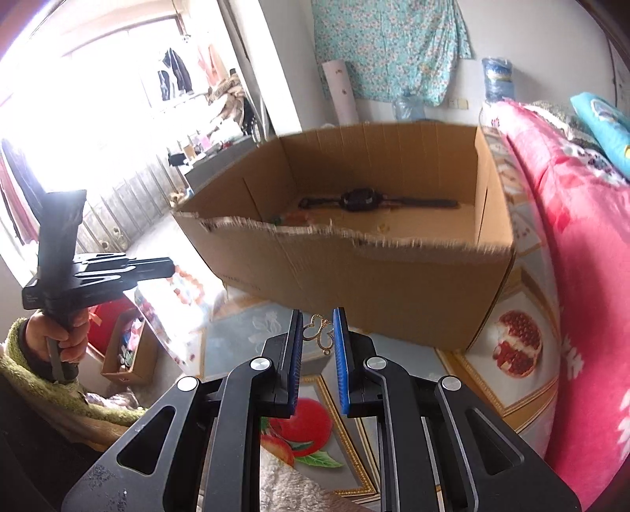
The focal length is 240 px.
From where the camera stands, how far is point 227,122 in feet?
5.380

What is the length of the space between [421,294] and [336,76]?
216.1 cm

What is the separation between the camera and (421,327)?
0.516 feet

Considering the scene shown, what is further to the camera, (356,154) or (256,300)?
(356,154)

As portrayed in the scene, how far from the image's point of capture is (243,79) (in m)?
1.544

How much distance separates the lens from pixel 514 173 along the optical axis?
0.305 metres

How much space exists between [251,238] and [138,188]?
105.93 inches

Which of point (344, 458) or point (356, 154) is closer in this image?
point (344, 458)

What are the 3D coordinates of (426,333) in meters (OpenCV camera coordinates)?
(0.076, 0.054, 0.160)

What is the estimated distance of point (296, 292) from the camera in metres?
0.206

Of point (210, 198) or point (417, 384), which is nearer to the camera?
point (417, 384)

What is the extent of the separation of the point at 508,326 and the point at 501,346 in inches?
0.80

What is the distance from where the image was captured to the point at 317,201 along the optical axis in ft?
1.216

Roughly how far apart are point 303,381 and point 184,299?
0.218 metres

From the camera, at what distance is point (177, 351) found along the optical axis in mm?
233

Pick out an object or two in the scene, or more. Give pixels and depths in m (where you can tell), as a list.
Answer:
- black wristwatch (356, 199): 0.328 m
- table (524, 378)
- gold openwork ornament (319, 335)
- open cardboard box (394, 284): 0.136 m
- pink blanket (583, 276)

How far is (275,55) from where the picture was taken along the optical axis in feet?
4.377

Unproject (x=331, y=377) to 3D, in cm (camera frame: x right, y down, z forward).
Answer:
(0.8, 9.5, 17.9)
